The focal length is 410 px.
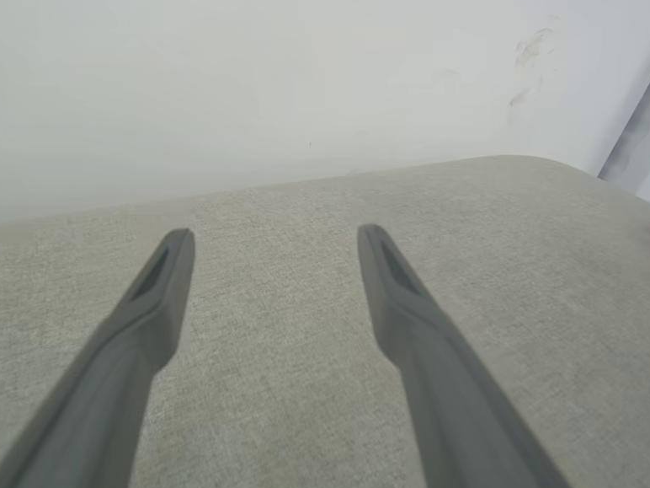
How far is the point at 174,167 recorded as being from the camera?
1.612ft

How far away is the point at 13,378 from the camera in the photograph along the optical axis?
7.25 inches

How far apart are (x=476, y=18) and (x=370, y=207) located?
0.428 m

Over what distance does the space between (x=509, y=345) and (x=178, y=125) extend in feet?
1.314

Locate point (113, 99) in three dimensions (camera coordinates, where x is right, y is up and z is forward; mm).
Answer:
(-224, 153, 411)

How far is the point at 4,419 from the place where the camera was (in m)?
0.168

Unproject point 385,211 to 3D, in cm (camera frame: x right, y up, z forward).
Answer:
(5.3, 3.0, 37.1)

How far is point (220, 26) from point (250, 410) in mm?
397

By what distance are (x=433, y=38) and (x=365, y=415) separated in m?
0.557

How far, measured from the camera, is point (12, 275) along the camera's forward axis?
0.240 m

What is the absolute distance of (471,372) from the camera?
0.068m

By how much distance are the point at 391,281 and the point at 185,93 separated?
44.0cm

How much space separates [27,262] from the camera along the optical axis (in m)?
0.251

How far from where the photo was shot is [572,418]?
0.223m

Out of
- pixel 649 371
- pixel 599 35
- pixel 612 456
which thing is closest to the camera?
pixel 612 456

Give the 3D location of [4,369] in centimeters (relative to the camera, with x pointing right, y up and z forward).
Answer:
(-15.1, -6.0, 18.7)

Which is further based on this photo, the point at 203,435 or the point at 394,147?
the point at 394,147

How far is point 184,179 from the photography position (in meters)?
0.506

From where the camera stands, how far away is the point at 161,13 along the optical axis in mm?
390

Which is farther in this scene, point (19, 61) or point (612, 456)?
point (19, 61)

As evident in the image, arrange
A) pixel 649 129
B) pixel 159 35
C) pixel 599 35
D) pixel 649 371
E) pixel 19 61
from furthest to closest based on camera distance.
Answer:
pixel 649 129
pixel 599 35
pixel 159 35
pixel 19 61
pixel 649 371

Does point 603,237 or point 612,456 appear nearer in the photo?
point 612,456

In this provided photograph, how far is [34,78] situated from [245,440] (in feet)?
1.281
